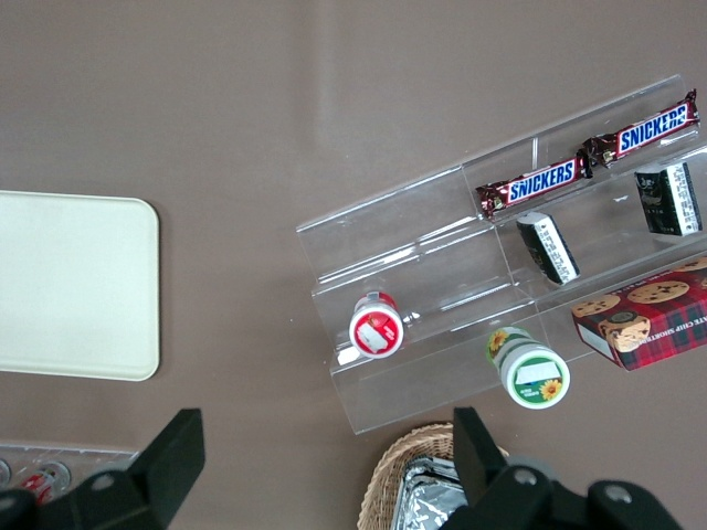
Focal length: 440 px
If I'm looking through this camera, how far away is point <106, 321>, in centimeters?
61.3 cm.
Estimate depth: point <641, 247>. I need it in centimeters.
54.9 cm.
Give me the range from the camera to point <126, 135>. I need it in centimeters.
57.9 cm.
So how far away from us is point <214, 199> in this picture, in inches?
22.9 in.
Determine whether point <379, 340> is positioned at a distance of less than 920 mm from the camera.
Yes.
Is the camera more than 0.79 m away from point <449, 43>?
No.
